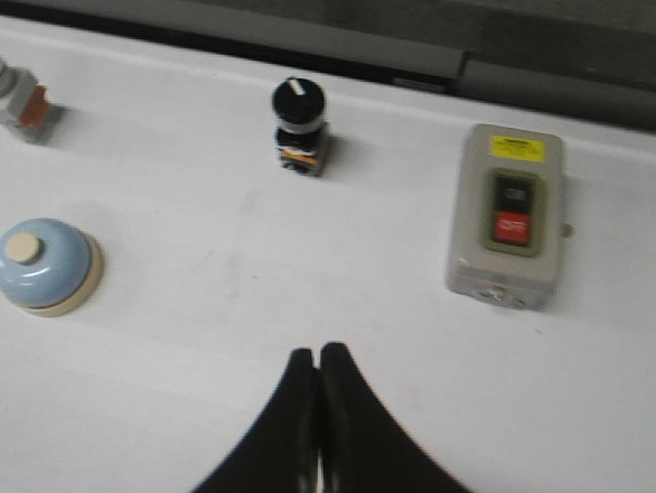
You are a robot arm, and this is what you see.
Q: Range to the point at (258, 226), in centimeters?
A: Around 38.0 cm
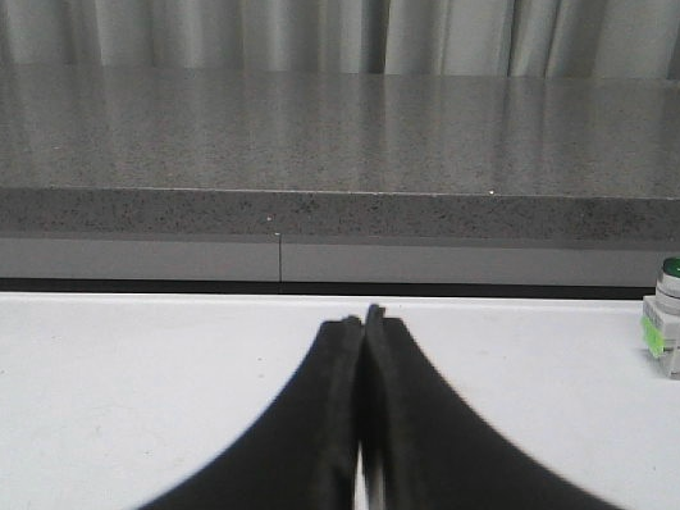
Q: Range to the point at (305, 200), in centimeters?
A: Around 50.9 cm
